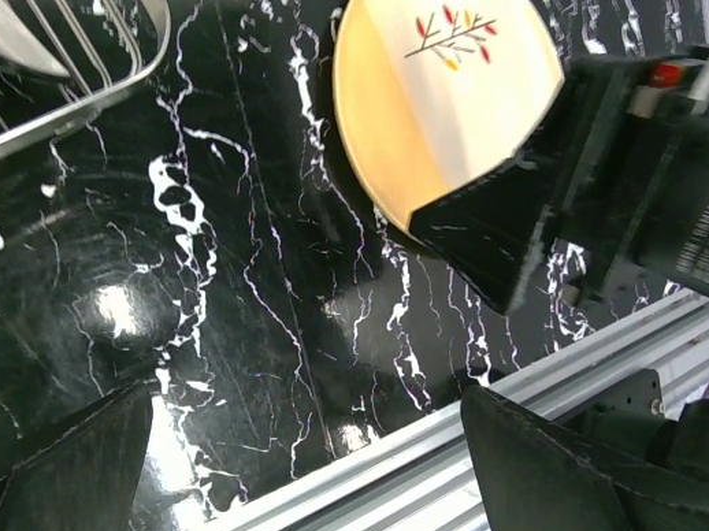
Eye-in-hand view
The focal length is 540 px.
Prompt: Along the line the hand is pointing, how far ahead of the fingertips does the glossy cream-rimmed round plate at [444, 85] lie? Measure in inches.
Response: 11.1

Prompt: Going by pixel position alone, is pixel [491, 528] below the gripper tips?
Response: yes

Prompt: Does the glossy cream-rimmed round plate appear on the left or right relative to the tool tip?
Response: right

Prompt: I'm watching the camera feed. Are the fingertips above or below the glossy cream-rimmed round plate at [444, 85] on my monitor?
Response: below

